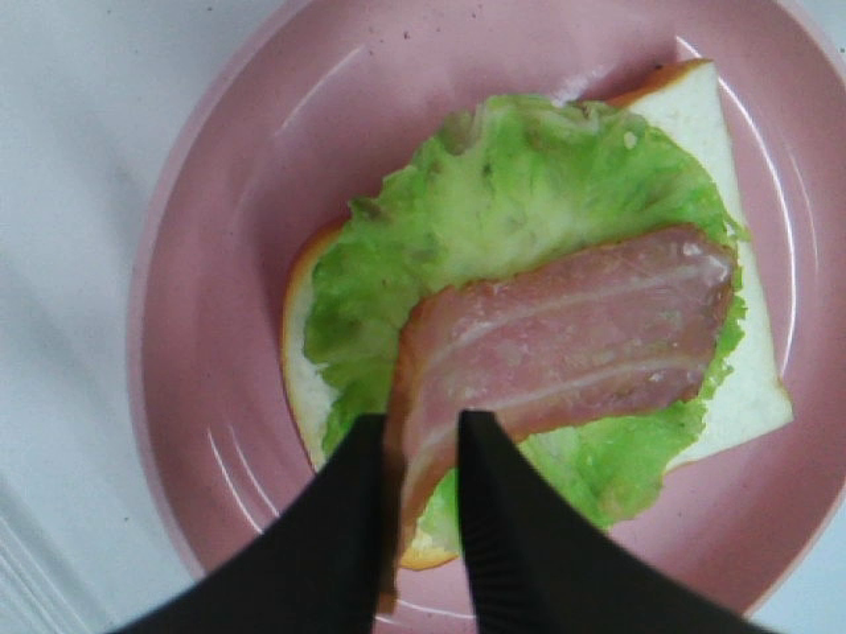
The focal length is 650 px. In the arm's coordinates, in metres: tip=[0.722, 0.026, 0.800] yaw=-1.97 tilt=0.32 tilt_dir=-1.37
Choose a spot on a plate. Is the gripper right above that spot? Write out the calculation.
Plate: pixel (327, 99)
Where the gripper would land: (420, 459)
Error right in the picture: about -0.009 m
Error up in the picture: about 0.069 m
Picture right, in the arm's axes = (cos(yaw), sin(yaw)) = (cos(-1.97), sin(-1.97)) = (-0.389, -0.921)
Picture up, in the arm's axes = (-sin(yaw), cos(yaw)) = (0.921, -0.389)
Move = error right * picture right + error up * picture up = -0.009 * (-0.389, -0.921) + 0.069 * (0.921, -0.389) = (0.067, -0.019) m
Goal = tip + move = (0.722, 0.026) + (0.067, -0.019) = (0.789, 0.007) m
Distance to move = sqrt(0.067^2 + (-0.019)^2) = 0.070 m
Lined up (within 0.02 m)? 0.070 >= 0.02, so no
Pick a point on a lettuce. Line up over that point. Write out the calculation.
Lettuce: pixel (524, 181)
Where the gripper would land: (420, 459)
Error right in the picture: about 0.034 m
Error up in the picture: about 0.050 m
Picture right, in the arm's axes = (cos(yaw), sin(yaw)) = (cos(-1.97), sin(-1.97)) = (-0.389, -0.921)
Picture up, in the arm's axes = (-sin(yaw), cos(yaw)) = (0.921, -0.389)
Move = error right * picture right + error up * picture up = 0.034 * (-0.389, -0.921) + 0.050 * (0.921, -0.389) = (0.033, -0.051) m
Goal = tip + move = (0.722, 0.026) + (0.033, -0.051) = (0.755, -0.025) m
Distance to move = sqrt(0.033^2 + (-0.051)^2) = 0.061 m
Lined up before moving (within 0.02 m)? 0.061 >= 0.02, so no
